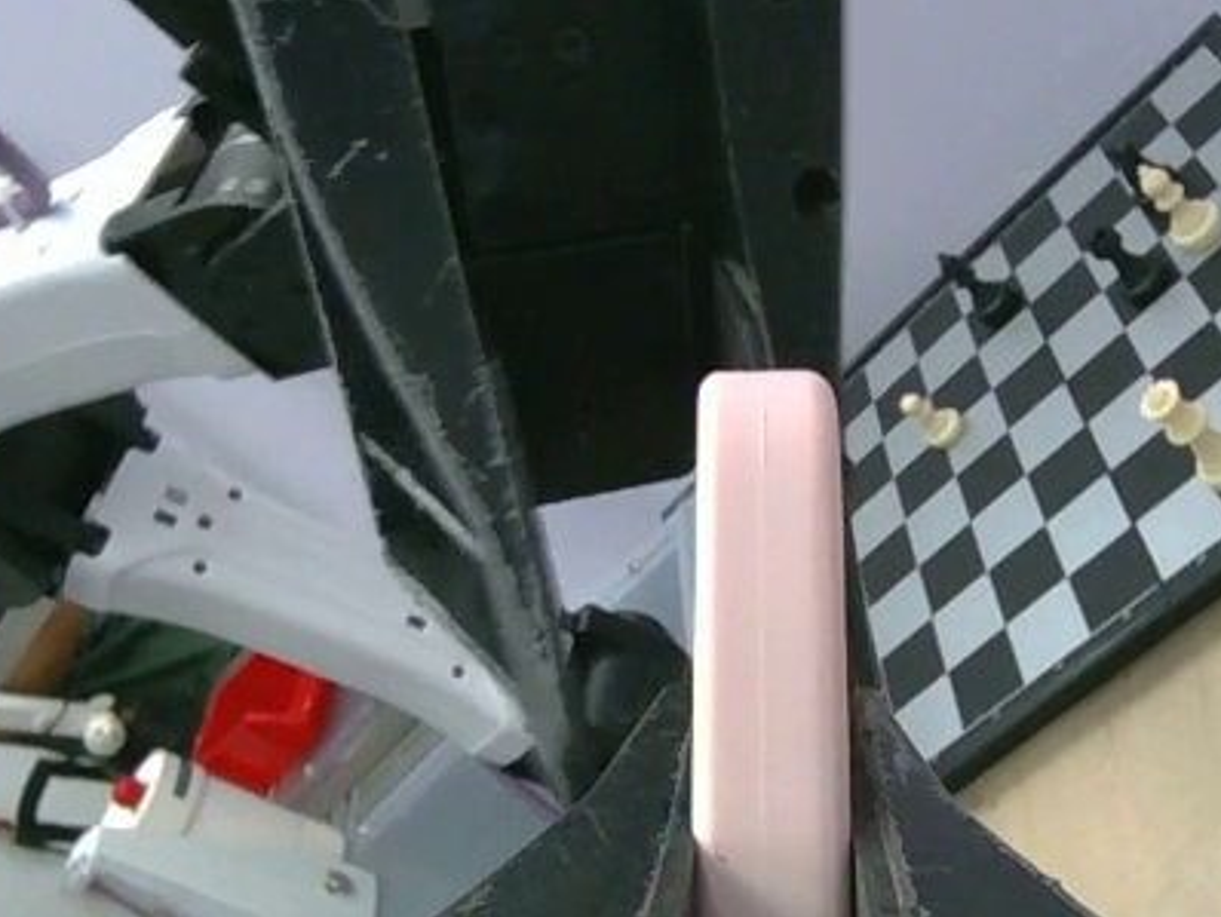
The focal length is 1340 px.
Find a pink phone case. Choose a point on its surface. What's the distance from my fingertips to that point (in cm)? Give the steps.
Where the fingertips would meet: at (774, 784), depth: about 14.8 cm
Pink phone case: at (771, 547), depth: about 10.7 cm
Forward = object depth - fingertip depth = 10.7 - 14.8 = -4.1 cm
Right of the fingertips: about 0.0 cm
Down from the fingertips: about -2.6 cm
Distance = sqrt(forward^2 + right^2 + down^2) = sqrt((-4.1)^2 + 0.0^2 + (-2.6)^2) = 4.9 cm
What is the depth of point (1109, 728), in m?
0.536
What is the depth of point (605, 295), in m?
0.227
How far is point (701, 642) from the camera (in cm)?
10.4
